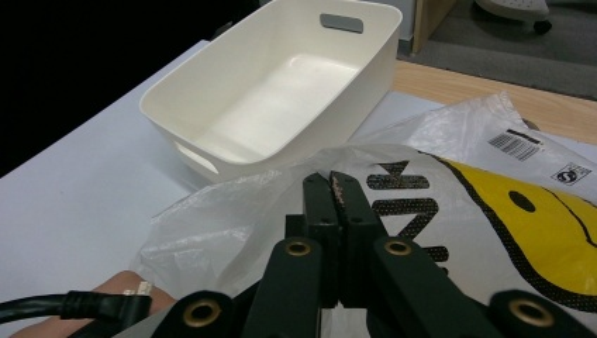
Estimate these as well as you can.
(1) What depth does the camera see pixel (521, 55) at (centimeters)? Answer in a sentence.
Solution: The camera is separated from pixel (521, 55) by 130.1 cm.
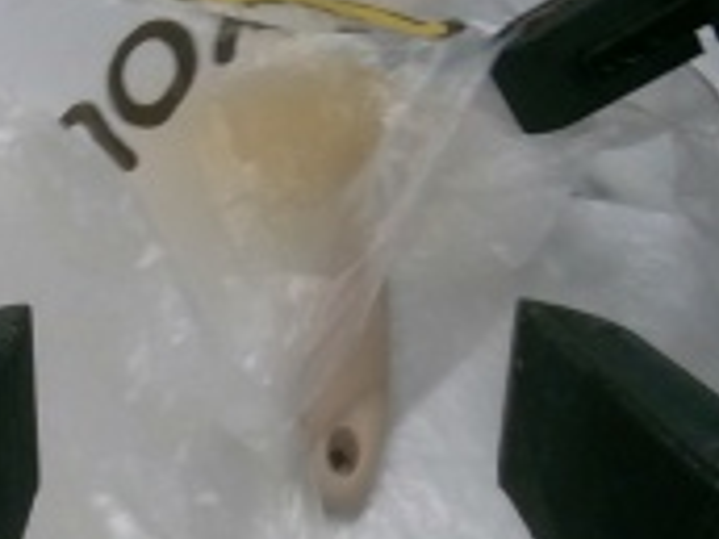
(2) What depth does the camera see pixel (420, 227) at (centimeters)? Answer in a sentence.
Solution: The camera is separated from pixel (420, 227) by 27.5 cm.
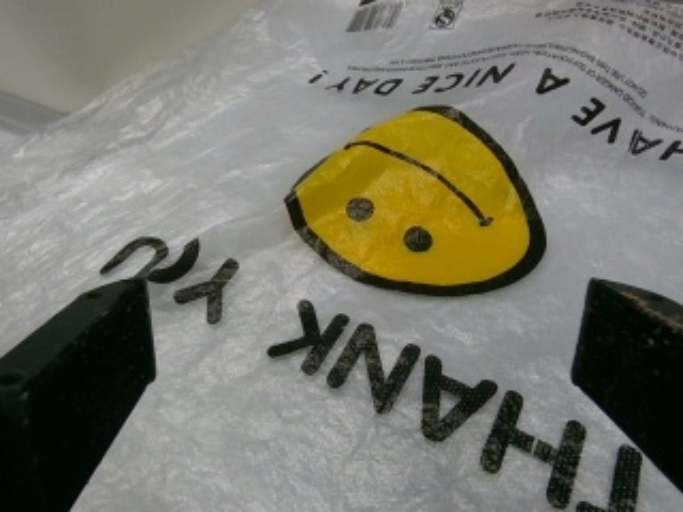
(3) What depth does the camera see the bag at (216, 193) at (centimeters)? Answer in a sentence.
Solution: The camera is separated from the bag at (216, 193) by 22.4 cm.
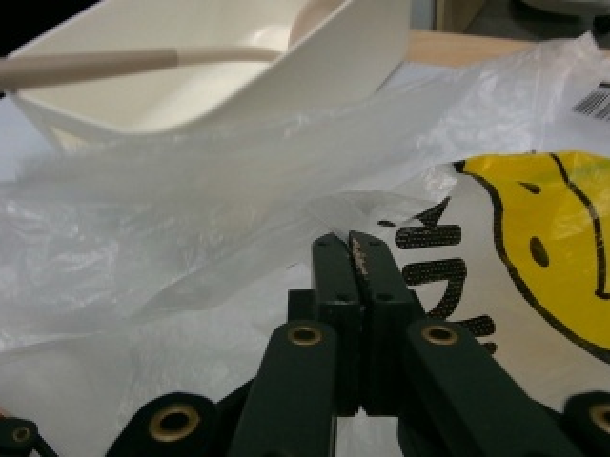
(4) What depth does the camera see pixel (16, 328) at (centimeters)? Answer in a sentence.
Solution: The camera is separated from pixel (16, 328) by 24.8 cm.
